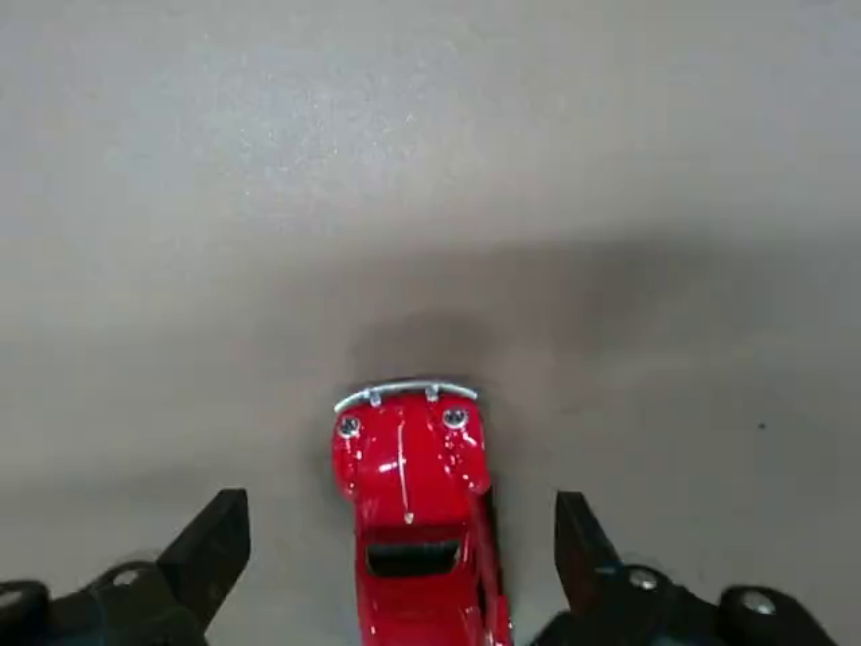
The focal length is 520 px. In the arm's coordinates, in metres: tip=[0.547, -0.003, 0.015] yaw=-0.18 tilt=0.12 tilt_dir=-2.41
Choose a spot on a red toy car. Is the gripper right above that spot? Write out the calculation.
Red toy car: pixel (419, 517)
Spot straight below the gripper: (405, 499)
Offset right in the image ≈ 0.005 m
Offset up in the image ≈ 0.002 m
Image right, in the arm's axes = (cos(yaw), sin(yaw)) = (cos(-0.18), sin(-0.18)) = (0.984, -0.179)
Image up, in the arm's axes = (-sin(yaw), cos(yaw)) = (0.179, 0.984)
Move = offset right × image right + offset up × image up = 0.005 × (0.984, -0.179) + 0.002 × (0.179, 0.984) = (0.005, 0.001) m
New position = tip + move = (0.547, -0.003) + (0.005, 0.001) = (0.552, -0.002) m
Distance to move = √(0.005² + 0.001²) = 0.005 m
Lined up (within 0.02 m)? 0.005 < 0.02, so yes
